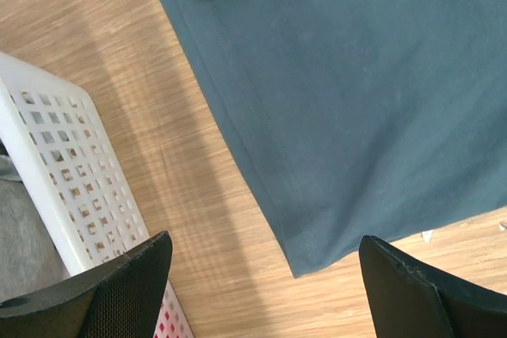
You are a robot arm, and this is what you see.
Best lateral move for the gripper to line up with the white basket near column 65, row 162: left.
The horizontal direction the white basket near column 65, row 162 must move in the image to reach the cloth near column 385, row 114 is right.
